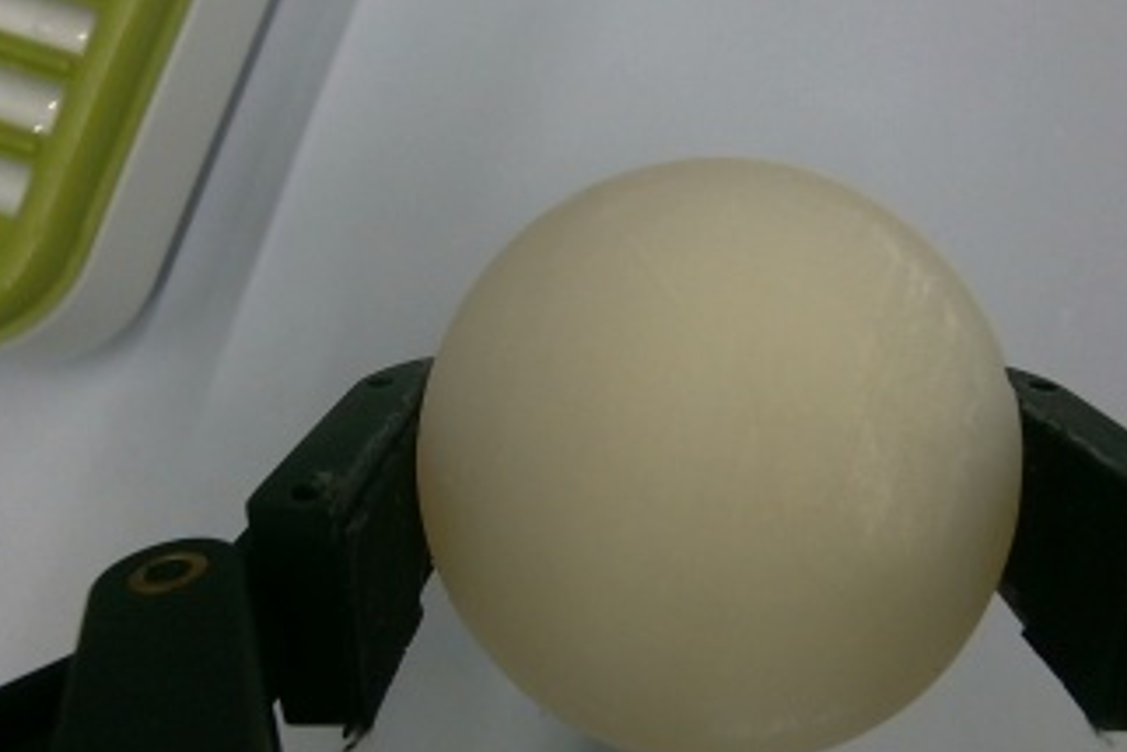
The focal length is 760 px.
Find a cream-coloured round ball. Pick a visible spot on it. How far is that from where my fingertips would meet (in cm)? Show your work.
Where the fingertips would meet: at (698, 411), depth ≈ 11.4 cm
Cream-coloured round ball: at (719, 452), depth ≈ 7.4 cm
Forward = object depth - fingertip depth = 7.4 - 11.4 = -4.0 cm
Right of the fingertips ≈ -0.1 cm
Down from the fingertips ≈ 0.1 cm
Distance = √(forward² + right² + down²) = √((-4.0)² + (-0.1)² + 0.1²) = 4.0 cm
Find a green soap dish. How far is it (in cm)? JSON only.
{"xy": [19, 225], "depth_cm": 12.0}
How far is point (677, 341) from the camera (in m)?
0.074
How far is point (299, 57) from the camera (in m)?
0.161
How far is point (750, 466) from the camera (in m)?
0.073
